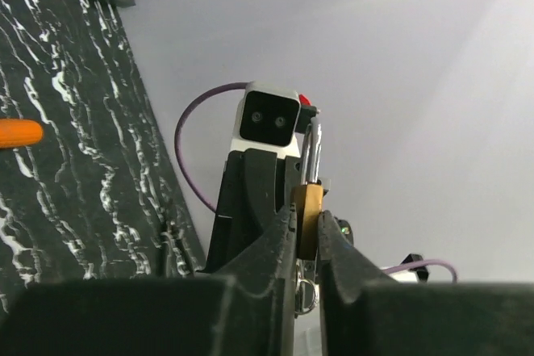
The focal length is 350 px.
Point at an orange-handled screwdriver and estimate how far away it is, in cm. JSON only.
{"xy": [1, 132], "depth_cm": 30.6}
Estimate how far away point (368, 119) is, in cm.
72.9
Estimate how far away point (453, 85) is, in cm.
69.9
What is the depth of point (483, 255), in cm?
83.3
